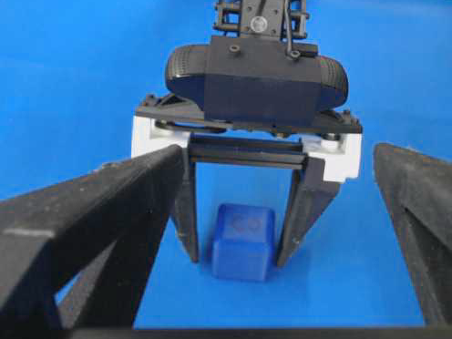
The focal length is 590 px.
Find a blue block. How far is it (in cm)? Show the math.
Position in the image: (243, 230)
Edges: (213, 240), (273, 244)
Span in pixels = √((273 - 213)² + (244 - 240)²) = 60 px
Real span ≈ 3.9 cm
Distance = focal length · real span / span in pixels = 590 · 3.9 / 60 = 38.4 cm
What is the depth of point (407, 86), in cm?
62.7
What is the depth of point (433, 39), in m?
0.704
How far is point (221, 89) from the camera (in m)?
0.285
